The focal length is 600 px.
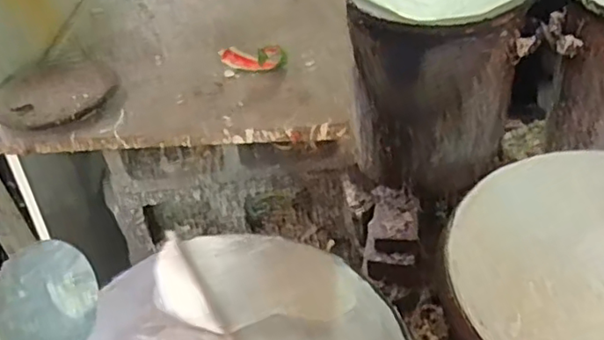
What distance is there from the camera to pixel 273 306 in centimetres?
63.1

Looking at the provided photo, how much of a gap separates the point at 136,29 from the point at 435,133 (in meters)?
0.703

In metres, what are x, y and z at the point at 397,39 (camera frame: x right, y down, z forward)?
(0.187, -0.256, 1.179)

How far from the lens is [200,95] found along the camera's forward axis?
29.25 inches

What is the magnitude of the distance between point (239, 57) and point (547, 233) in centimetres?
42.5

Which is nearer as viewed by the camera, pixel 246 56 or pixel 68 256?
pixel 68 256

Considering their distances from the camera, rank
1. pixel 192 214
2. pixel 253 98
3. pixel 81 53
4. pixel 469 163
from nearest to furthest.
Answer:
pixel 253 98 → pixel 81 53 → pixel 192 214 → pixel 469 163

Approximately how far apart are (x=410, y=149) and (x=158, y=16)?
67.6 cm

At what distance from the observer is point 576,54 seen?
124.1 centimetres

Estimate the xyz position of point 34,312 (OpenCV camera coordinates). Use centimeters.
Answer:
(-20.8, 11.1, 46.6)

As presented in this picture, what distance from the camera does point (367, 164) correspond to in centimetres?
150.2

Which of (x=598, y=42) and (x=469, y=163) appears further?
(x=469, y=163)

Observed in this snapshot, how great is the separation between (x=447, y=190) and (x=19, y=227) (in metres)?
0.927

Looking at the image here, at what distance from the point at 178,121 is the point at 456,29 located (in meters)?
0.657

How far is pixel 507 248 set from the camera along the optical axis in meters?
0.676

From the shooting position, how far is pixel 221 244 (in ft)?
2.285

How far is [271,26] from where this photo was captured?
0.855 metres

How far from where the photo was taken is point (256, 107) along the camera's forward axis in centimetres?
71.3

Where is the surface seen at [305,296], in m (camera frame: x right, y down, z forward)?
(0.004, 0.135, 0.642)

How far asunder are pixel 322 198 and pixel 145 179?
28.5 centimetres

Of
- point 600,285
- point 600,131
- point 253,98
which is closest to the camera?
point 600,285

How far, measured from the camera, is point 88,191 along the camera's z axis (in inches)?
38.53

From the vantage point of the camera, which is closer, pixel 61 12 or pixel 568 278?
pixel 568 278
